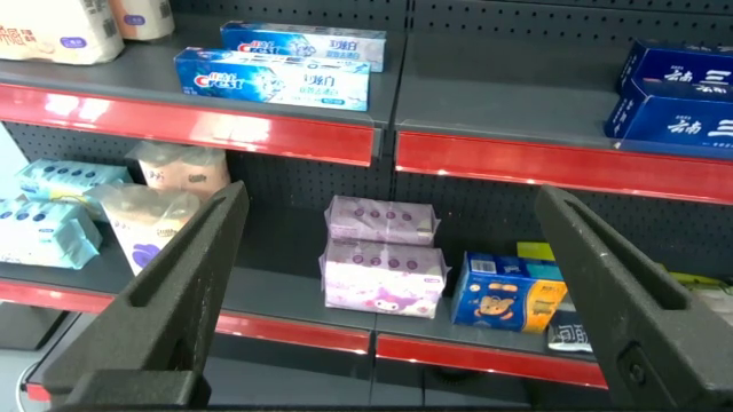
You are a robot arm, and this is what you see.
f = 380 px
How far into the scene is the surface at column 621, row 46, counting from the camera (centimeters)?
54.7 centimeters
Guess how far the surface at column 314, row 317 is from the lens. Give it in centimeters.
64.9 centimeters
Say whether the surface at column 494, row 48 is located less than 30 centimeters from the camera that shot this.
no
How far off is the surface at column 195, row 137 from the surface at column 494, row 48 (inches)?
16.8 inches
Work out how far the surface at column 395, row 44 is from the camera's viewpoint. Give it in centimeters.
54.2 centimeters
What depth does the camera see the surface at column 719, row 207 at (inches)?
27.4 inches
